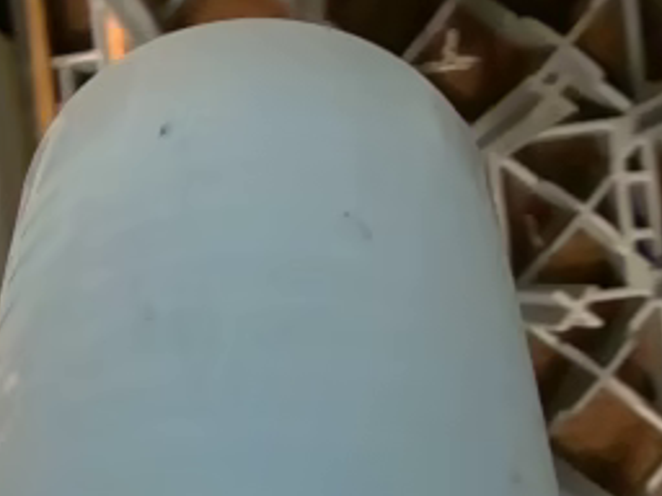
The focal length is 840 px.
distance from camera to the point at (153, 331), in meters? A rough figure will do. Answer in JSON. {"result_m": 0.07}
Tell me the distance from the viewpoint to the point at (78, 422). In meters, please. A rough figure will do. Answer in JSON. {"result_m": 0.07}
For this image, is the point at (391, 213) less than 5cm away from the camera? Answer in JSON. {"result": false}
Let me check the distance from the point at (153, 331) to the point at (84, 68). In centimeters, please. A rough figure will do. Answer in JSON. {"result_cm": 23}
